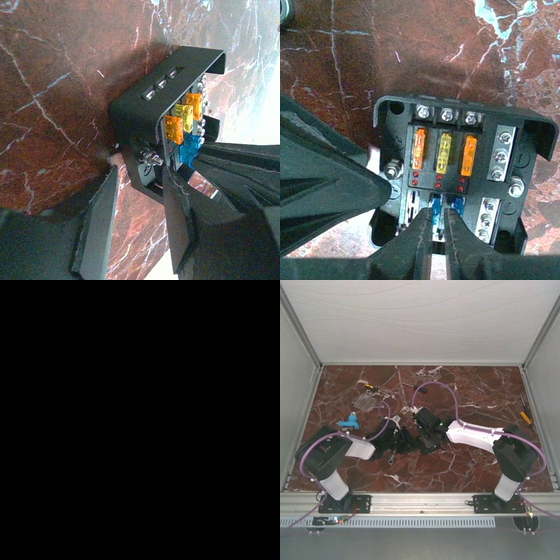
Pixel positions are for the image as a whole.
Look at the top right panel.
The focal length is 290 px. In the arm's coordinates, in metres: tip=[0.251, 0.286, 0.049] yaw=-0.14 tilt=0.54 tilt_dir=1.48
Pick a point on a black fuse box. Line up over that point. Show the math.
Black fuse box: pixel (533, 156)
Spot straight below the gripper: (430, 203)
Error right in the picture ≈ 0.056 m
Error up in the picture ≈ 0.023 m
Picture right, in the arm's axes = (cos(yaw), sin(yaw)) = (cos(-0.14), sin(-0.14)) = (0.990, -0.140)
Picture up, in the arm's axes = (-sin(yaw), cos(yaw)) = (0.140, 0.990)
Move = error right × picture right + error up × picture up = 0.056 × (0.990, -0.140) + 0.023 × (0.140, 0.990) = (0.059, 0.015) m
New position = tip + move = (0.251, 0.286) + (0.059, 0.015) = (0.310, 0.301) m
Distance to move = √(0.059² + 0.015²) = 0.061 m
Lined up to begin with (within 0.02 m)? 0.061 ≥ 0.02, so no
